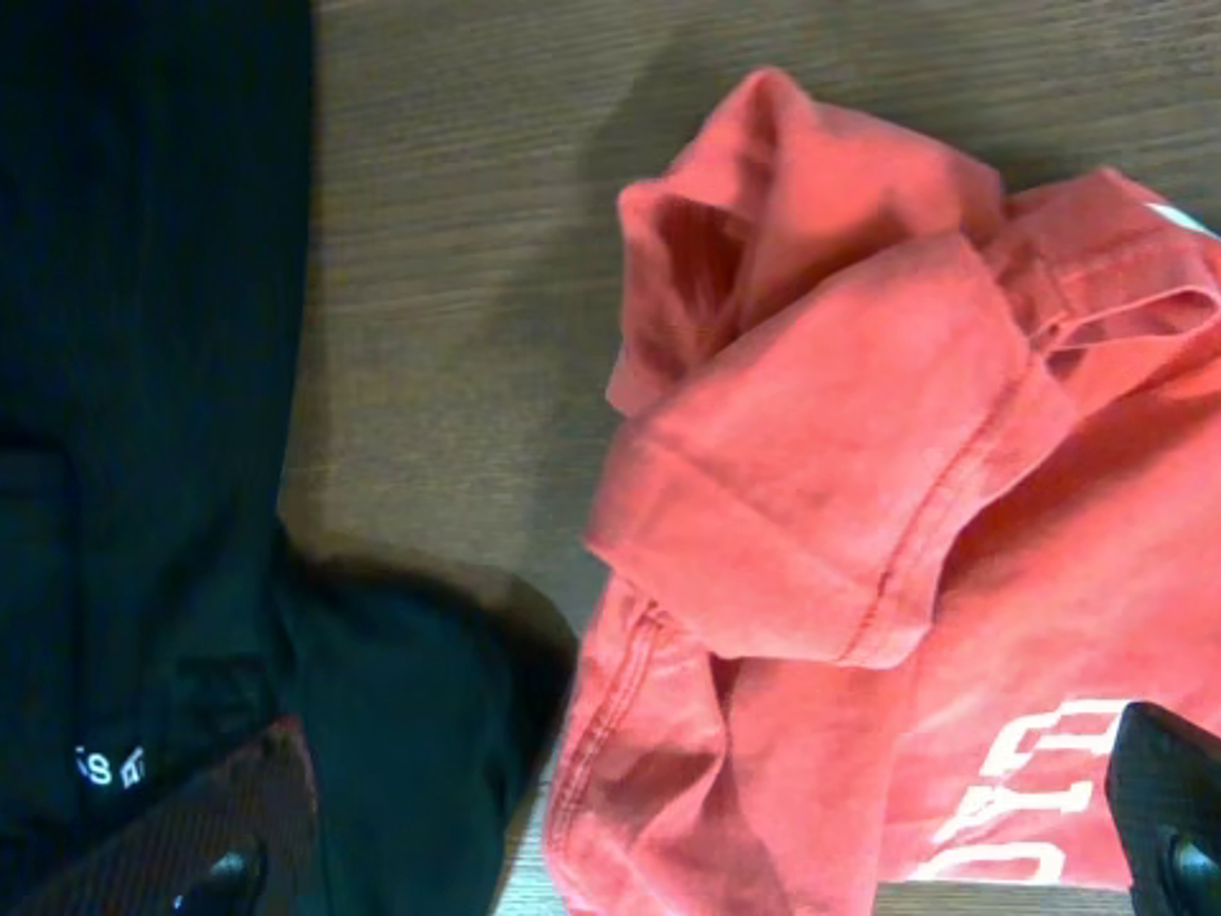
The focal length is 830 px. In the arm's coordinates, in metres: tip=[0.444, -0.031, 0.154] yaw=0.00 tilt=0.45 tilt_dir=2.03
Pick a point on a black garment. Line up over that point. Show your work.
Black garment: pixel (123, 627)
Spot straight below the gripper: (820, 545)
Gap right in the picture ~ -0.245 m
Gap up in the picture ~ -0.041 m
Picture right, in the arm's axes = (cos(yaw), sin(yaw)) = (cos(0.00), sin(0.00)) = (1.000, 0.000)
Picture up, in the arm's axes = (-sin(yaw), cos(yaw)) = (0.000, 1.000)
Move = gap right * picture right + gap up * picture up = -0.245 * (1.000, 0.000) + (-0.041) * (0.000, 1.000) = (-0.245, -0.041) m
Goal = tip + move = (0.444, -0.031) + (-0.245, -0.041) = (0.199, -0.072) m
Length of the move = sqrt((-0.245)**2 + (-0.041)**2) = 0.248 m
Lined up to begin with (within 0.02 m)? 0.248 >= 0.02, so no
